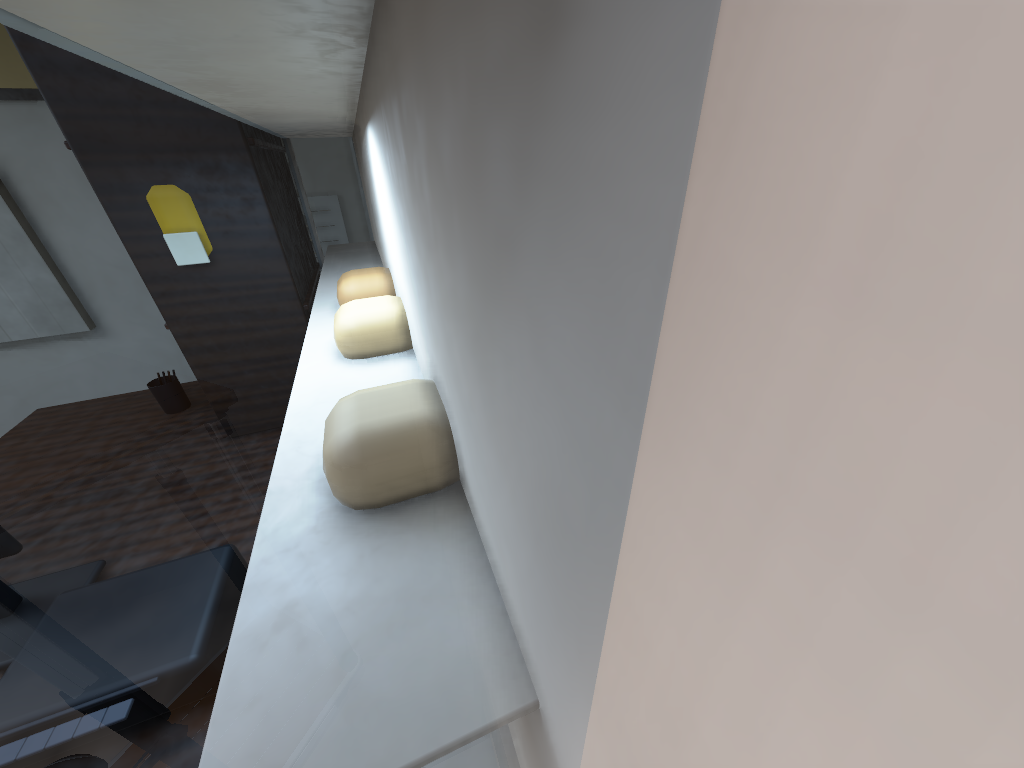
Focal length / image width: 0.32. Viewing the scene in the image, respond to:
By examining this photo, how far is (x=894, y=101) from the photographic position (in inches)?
1.31

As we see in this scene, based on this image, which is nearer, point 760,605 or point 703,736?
point 760,605

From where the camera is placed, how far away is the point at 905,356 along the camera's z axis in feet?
0.119

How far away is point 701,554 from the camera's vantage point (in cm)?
7.0

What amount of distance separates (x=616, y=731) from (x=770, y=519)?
0.129 meters

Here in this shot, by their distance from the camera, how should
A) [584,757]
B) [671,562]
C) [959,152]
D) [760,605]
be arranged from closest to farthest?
1. [959,152]
2. [760,605]
3. [671,562]
4. [584,757]

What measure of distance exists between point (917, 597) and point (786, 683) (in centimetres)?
3.0

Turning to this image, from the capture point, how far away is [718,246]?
0.173 feet

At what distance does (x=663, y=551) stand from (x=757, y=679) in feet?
0.080

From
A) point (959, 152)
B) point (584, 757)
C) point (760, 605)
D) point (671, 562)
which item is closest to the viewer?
point (959, 152)

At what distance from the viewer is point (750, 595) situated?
61 millimetres

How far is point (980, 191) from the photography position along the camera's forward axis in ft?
0.098

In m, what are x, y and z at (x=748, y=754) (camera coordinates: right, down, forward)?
(0.044, 0.069, 0.070)

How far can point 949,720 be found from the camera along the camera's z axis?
0.128 ft

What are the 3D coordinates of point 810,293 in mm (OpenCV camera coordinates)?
(34, -10, 43)

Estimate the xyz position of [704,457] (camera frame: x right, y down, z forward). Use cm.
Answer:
(3.3, 1.3, 6.4)

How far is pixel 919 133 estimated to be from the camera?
0.106ft

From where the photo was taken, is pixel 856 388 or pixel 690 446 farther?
pixel 690 446

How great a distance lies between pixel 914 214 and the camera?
34mm

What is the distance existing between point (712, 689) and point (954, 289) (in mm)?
82

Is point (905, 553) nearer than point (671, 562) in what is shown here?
Yes

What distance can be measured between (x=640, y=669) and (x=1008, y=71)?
0.128 metres
